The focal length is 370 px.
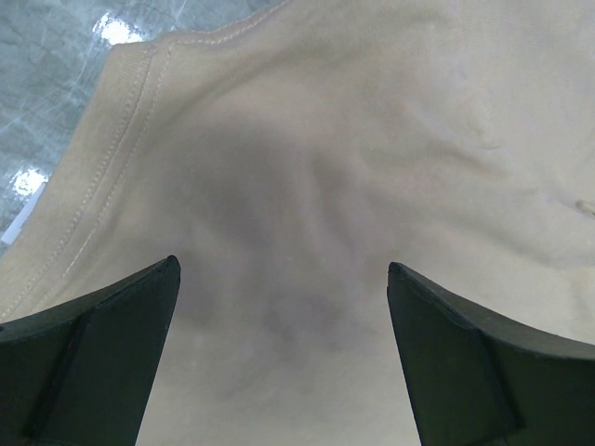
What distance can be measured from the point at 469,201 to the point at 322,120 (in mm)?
100

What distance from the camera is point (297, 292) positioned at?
0.636 feet

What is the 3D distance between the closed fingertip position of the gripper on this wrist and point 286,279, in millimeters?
42

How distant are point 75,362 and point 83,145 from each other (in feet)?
0.334

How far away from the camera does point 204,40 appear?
15.2cm

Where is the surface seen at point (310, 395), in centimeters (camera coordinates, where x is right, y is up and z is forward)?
(0.8, -10.1, 21.4)

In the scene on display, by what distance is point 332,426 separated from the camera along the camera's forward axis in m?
0.225

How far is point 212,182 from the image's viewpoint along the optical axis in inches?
6.61

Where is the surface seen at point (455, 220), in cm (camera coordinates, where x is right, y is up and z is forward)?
(9.1, 0.3, 20.8)

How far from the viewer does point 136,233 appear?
0.165 metres

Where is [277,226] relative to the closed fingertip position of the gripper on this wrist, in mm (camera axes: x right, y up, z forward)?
(-3, 17, 32)

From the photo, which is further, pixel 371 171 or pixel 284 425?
pixel 284 425

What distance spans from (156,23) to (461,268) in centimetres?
20.3

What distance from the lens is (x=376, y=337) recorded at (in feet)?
0.708

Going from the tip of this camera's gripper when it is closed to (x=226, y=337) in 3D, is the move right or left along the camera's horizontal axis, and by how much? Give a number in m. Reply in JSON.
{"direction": "left", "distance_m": 0.031}

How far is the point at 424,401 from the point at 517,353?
0.175 feet

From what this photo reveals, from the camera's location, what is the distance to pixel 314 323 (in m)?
0.202

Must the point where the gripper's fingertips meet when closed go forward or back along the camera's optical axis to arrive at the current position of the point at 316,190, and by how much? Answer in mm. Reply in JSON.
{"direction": "forward", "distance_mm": 33}

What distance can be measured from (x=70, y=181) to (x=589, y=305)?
33.2 centimetres

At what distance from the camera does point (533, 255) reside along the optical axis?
0.757 ft

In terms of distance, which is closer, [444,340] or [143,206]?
[444,340]

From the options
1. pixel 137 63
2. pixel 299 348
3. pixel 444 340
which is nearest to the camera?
pixel 444 340

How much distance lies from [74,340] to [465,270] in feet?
0.677

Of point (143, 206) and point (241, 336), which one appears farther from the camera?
point (241, 336)

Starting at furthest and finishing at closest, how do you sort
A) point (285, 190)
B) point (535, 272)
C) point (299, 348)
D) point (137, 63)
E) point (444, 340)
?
point (535, 272)
point (299, 348)
point (285, 190)
point (137, 63)
point (444, 340)

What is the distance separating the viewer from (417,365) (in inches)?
4.37

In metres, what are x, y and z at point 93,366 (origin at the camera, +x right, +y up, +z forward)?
(-0.050, -0.035, 0.089)
